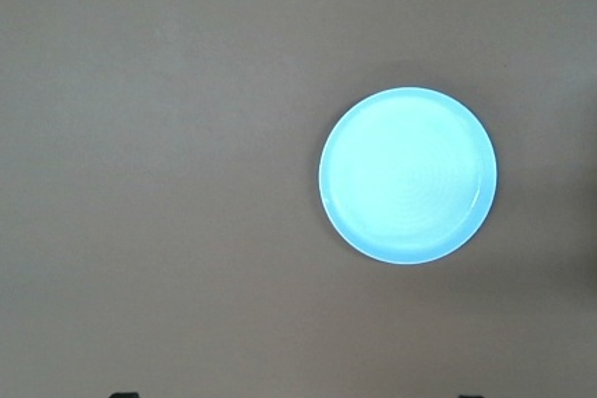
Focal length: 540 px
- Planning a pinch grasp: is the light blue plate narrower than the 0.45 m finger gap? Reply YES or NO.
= YES
